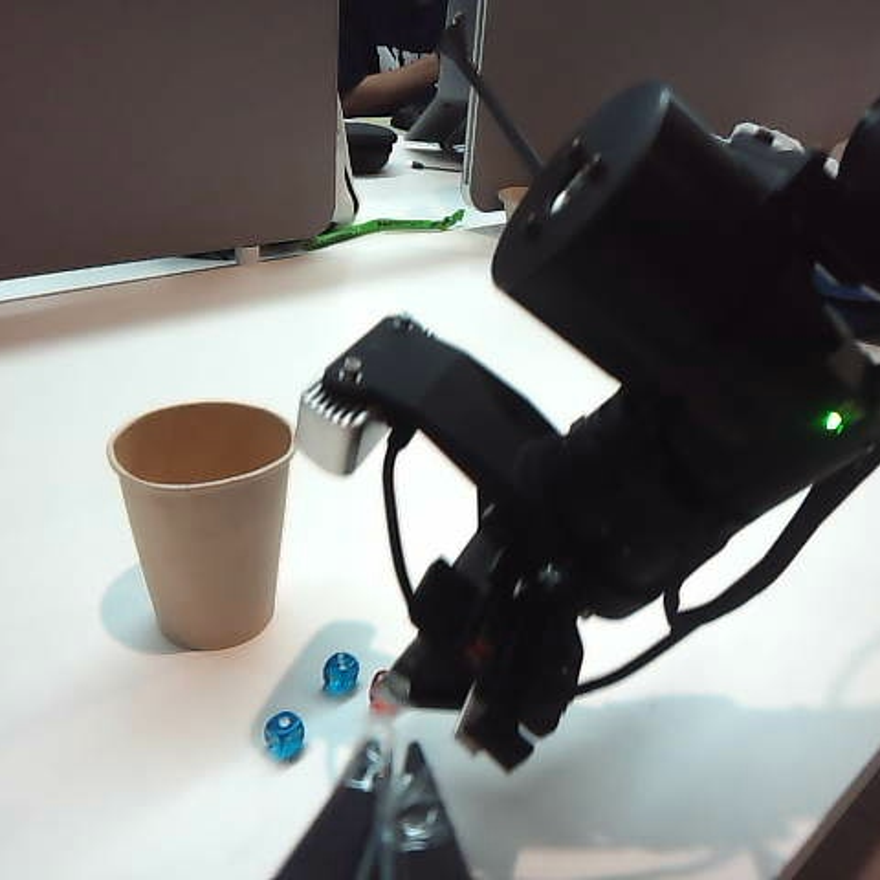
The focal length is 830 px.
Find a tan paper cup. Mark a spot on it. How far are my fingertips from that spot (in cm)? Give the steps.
Where the fingertips would meet: pixel (388, 775), depth ≈ 9.5 cm
Tan paper cup: pixel (200, 468), depth ≈ 39.0 cm
Forward = object depth − fingertip depth = 39.0 − 9.5 = 29.5 cm
Right of the fingertips ≈ -11.7 cm
Down from the fingertips ≈ -2.6 cm
Total distance = √(forward² + right² + down²) = √(29.5² + (-11.7)² + (-2.6)²) = 31.8 cm
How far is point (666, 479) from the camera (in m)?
0.239
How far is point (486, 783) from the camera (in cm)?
32.5
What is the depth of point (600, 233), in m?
0.185
